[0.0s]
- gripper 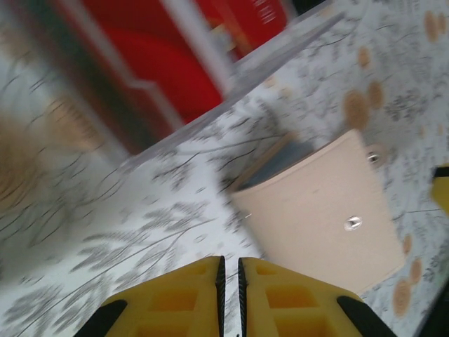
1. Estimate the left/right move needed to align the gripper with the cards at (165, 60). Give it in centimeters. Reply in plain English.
2.4 centimetres to the left to line up with the cards at (165, 60).
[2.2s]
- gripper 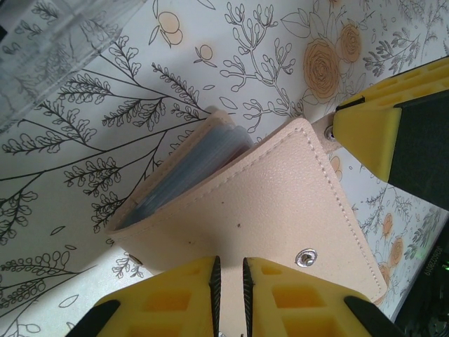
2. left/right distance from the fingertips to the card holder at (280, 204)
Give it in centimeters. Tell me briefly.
Best guess: 1.7 centimetres to the right.
